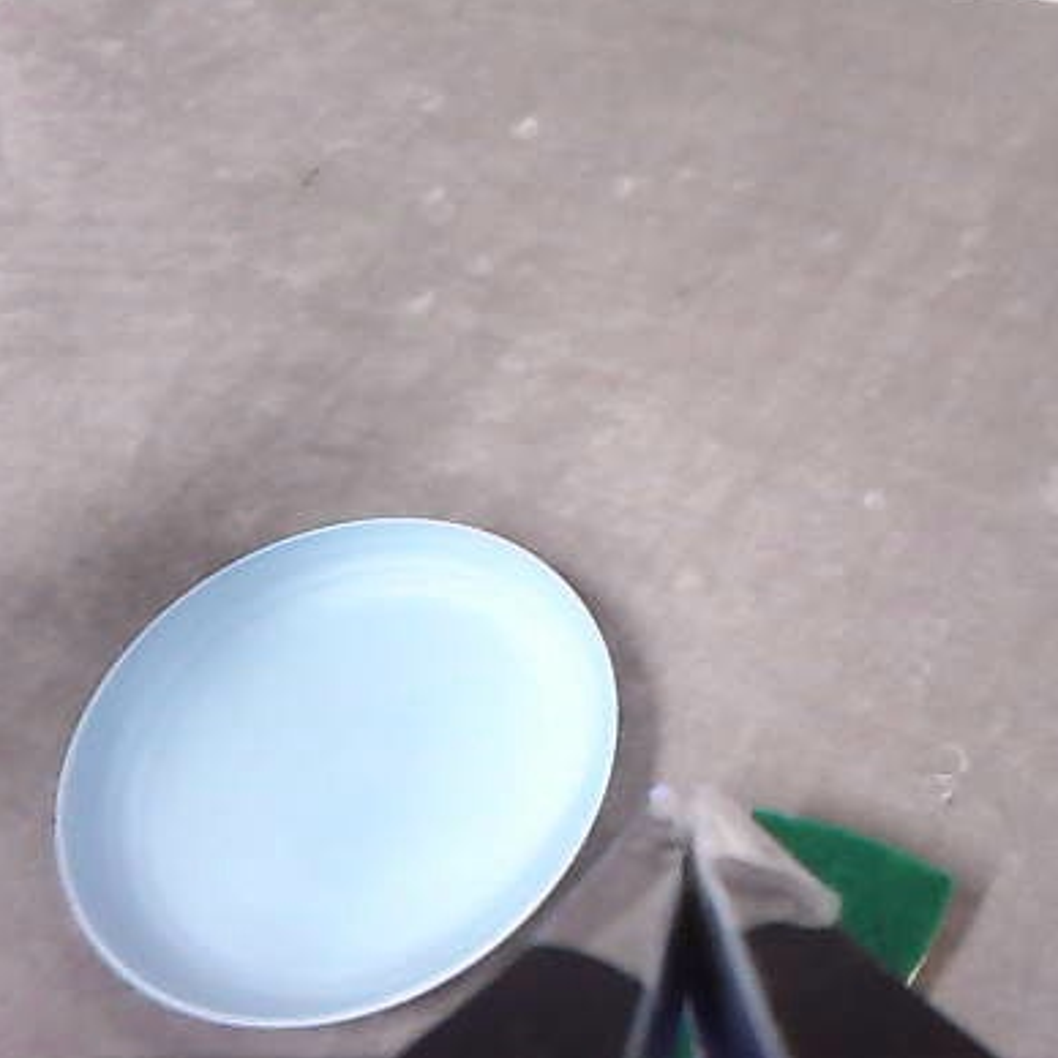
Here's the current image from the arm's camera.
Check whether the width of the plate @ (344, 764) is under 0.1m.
no
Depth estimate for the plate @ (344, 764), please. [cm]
Around 45.3cm.
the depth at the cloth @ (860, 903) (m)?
The camera is 0.375m from the cloth @ (860, 903).
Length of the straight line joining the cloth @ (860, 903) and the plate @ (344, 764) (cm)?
Just about 19.8cm.
